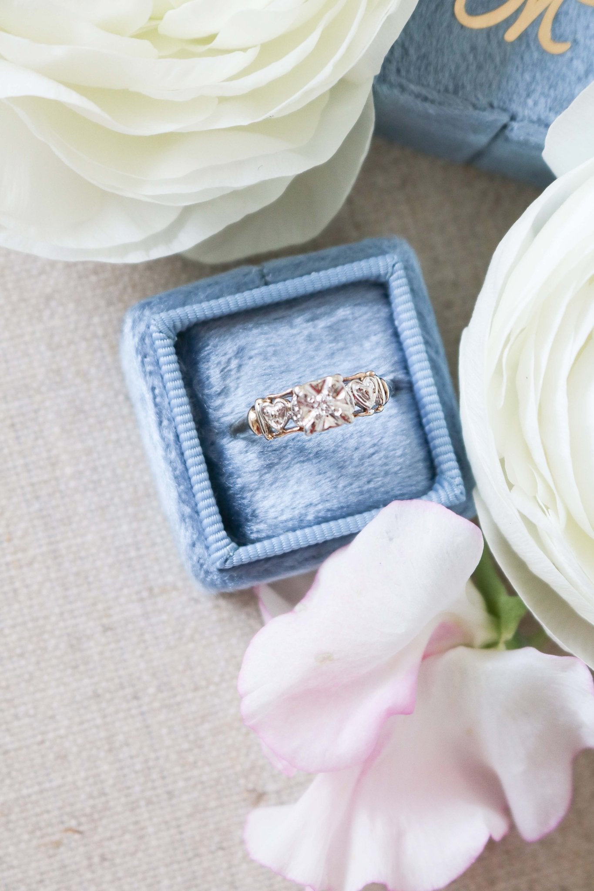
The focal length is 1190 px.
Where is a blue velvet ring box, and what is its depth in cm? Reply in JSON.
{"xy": [277, 354], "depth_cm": 16.5}
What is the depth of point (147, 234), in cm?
15.5
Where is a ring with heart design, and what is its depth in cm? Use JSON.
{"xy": [319, 405], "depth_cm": 15.7}
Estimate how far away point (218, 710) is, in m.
0.182
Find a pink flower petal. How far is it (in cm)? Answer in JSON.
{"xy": [361, 637], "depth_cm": 14.4}
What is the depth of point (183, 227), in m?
0.160
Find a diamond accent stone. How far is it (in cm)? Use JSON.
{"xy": [322, 404], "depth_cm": 15.7}
